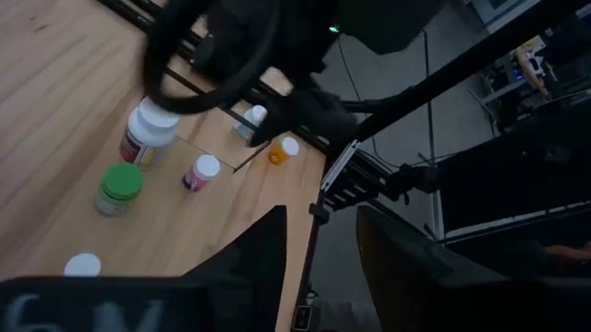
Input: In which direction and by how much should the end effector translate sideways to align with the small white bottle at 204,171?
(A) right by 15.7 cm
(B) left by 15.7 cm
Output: (B) left by 15.7 cm
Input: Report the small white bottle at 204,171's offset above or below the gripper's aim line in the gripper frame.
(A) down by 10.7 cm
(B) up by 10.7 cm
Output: (A) down by 10.7 cm
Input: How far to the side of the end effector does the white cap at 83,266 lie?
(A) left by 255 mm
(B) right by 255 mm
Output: (A) left by 255 mm
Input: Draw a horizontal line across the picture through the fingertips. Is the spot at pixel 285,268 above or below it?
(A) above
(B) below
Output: (B) below
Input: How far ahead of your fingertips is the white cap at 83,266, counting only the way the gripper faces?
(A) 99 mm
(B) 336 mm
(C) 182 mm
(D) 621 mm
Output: (C) 182 mm
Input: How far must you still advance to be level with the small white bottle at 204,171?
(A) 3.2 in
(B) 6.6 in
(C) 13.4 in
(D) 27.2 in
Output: (C) 13.4 in
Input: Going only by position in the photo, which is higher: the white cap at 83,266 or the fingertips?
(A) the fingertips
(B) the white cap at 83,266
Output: (A) the fingertips
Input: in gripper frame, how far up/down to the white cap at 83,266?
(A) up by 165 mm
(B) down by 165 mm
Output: (B) down by 165 mm
